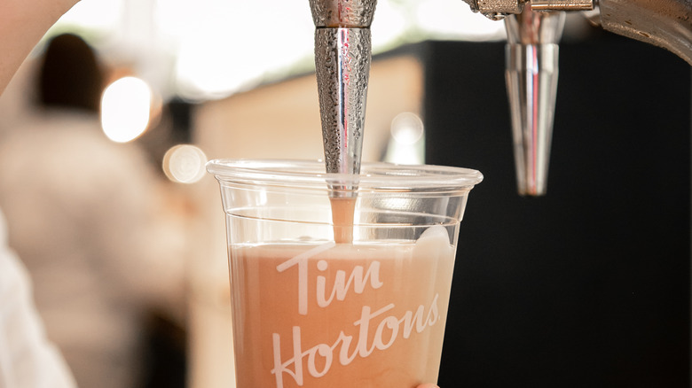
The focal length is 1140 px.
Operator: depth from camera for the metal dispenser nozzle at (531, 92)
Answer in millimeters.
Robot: 438 millimeters from the camera.
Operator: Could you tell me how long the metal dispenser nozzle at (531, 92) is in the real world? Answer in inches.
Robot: Looks like 2.9 inches.
